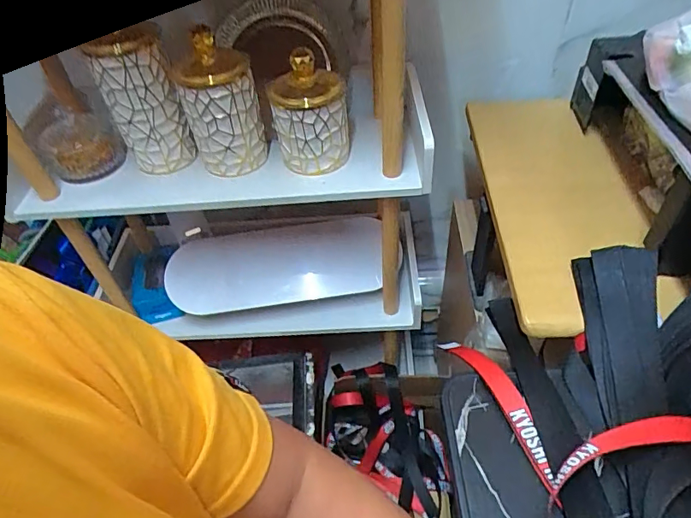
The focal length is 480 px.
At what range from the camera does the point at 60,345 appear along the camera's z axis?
22.4cm

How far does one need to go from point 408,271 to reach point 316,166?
1.023ft

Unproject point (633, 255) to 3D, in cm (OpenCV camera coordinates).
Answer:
(29.0, -0.4, 48.1)

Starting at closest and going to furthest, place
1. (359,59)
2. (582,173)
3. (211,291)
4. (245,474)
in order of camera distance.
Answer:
(245,474), (582,173), (359,59), (211,291)

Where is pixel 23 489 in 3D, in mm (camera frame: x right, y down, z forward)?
(-130, 93, 193)

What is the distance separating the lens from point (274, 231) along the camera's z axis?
0.961m

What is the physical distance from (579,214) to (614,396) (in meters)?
0.238

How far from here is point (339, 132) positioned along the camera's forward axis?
27.04 inches

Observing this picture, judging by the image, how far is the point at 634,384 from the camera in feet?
1.447

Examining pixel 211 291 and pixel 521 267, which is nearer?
pixel 521 267

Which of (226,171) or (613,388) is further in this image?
(226,171)

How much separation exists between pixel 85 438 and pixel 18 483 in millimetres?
29

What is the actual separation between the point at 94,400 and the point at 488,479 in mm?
337

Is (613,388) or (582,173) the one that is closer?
(613,388)

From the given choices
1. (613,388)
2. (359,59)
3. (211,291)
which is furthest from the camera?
(211,291)

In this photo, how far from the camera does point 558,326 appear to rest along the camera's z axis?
0.479 meters

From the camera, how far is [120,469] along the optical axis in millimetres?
225

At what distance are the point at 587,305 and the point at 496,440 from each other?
16.6 cm

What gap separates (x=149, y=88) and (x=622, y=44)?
2.130ft

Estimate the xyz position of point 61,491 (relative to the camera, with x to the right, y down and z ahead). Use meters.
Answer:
(-0.121, 0.099, 0.203)

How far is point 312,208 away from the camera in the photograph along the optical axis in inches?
38.90

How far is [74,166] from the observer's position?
0.751 metres

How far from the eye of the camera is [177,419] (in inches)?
10.75
